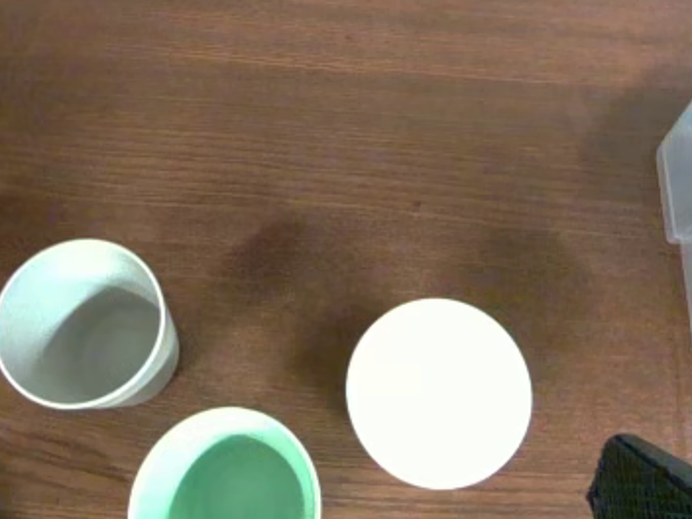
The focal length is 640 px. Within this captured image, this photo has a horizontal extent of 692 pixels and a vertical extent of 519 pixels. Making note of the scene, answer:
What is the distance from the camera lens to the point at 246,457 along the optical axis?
332 mm

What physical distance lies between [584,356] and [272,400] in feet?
0.573

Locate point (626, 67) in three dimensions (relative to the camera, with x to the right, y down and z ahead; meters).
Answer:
(0.183, -0.126, 0.430)

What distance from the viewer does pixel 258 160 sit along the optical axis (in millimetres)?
401

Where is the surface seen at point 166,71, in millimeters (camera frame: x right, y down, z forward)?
(-122, -127, 422)

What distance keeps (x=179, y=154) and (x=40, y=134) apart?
9.6 centimetres

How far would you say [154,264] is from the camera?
376 millimetres

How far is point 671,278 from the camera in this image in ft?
1.250

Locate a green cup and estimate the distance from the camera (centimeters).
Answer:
[223,506], 32.8 centimeters

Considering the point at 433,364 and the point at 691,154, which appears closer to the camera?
the point at 433,364

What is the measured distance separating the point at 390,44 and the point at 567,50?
0.385 ft

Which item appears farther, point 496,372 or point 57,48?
point 57,48

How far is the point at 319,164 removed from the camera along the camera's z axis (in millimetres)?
401

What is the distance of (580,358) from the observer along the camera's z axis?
36.5 cm

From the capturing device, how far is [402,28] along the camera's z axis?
17.22 inches

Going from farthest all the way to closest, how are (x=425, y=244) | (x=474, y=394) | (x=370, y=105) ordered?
(x=370, y=105) → (x=425, y=244) → (x=474, y=394)

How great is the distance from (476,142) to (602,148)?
7.8 cm

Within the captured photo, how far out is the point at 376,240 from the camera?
0.385 metres
